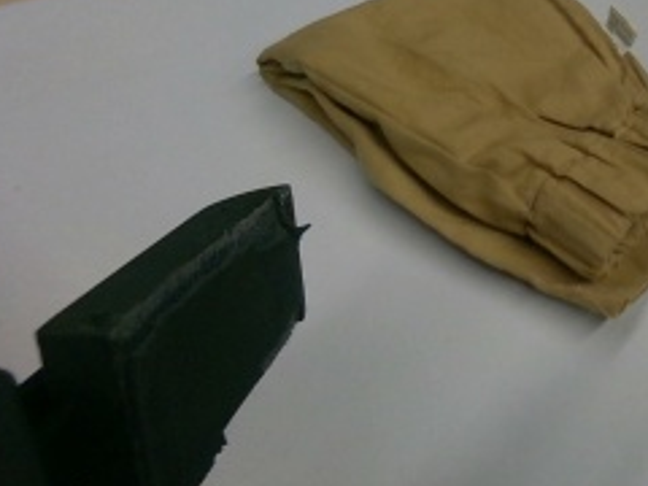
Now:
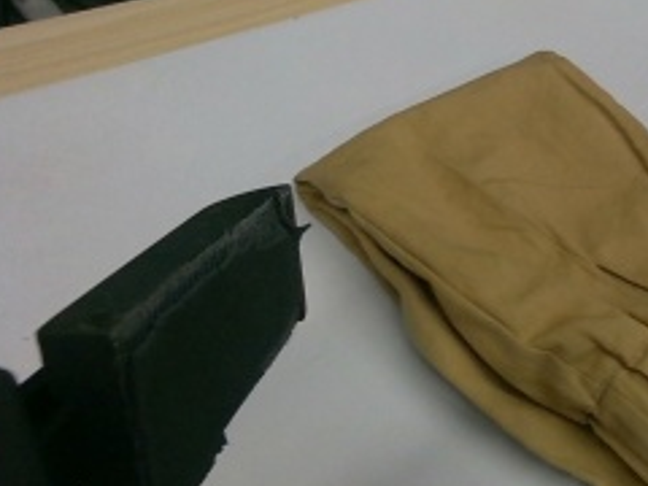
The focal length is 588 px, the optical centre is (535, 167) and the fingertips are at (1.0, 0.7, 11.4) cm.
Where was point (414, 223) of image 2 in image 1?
[364, 80]
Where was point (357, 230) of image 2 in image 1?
[312, 89]
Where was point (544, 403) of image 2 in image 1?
[487, 220]
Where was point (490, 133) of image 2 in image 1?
[438, 19]
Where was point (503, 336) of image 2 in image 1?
[443, 157]
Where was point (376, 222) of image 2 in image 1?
[328, 76]
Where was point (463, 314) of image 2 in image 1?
[408, 145]
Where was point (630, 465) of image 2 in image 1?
[563, 261]
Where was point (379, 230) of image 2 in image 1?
[330, 82]
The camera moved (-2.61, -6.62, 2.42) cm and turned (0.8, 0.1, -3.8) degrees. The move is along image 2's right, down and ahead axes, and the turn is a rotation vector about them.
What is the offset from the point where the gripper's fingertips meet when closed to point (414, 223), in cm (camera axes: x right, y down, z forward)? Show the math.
Match in image 1: (364, 80)
Lens distortion: small
Without the rotation = (364, 80) rotated by (-0.8, -0.1, 3.8) degrees = (369, 77)
Shift in y = 77 - 223 = -146 px
Pixels from centre = 77 - 167 = -90 px
Depth = (focal length * move down - pixels from centre * move ahead) / shift = (588 * (-6.62) - (-90) * 2.42) / (-146) = (-3892.56 - (-217.8)) / (-146) = -3674.76 / (-146) = 25.2 cm
Right of the camera = (x - centre x) * depth / focal length = (414 - 535) * 25.2 / 588 = -5.2 cm
Down from the camera = (y - centre y) * depth / focal length = (223 - 167) * 25.2 / 588 = 2.4 cm
From the fingertips = (right, down, depth) - fingertips = (-5.2, 2.4, 25.2) - (1.0, 0.7, 11.4) = (-6.2, 1.7, 13.8) cm
Is that point where the fingertips would close? no
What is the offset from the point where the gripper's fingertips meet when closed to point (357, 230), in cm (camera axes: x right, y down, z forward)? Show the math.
Match in image 1: (312, 89)
Lens distortion: small
Without the rotation = (312, 89) rotated by (-0.8, -0.1, 3.8) degrees = (317, 83)
Shift in y = 83 - 230 = -147 px
Pixels from centre = 83 - 167 = -84 px
Depth = (focal length * move down - pixels from centre * move ahead) / shift = (588 * (-6.62) - (-84) * 2.42) / (-147) = (-3892.56 - (-203.28)) / (-147) = -3689.28 / (-147) = 25.1 cm
Right of the camera = (x - centre x) * depth / focal length = (357 - 535) * 25.1 / 588 = -7.6 cm
Down from the camera = (y - centre y) * depth / focal length = (230 - 167) * 25.1 / 588 = 2.7 cm
From the fingertips = (right, down, depth) - fingertips = (-7.6, 2.7, 25.1) - (1.0, 0.7, 11.4) = (-8.6, 2.0, 13.7) cm
Is that point where the fingertips would close? no
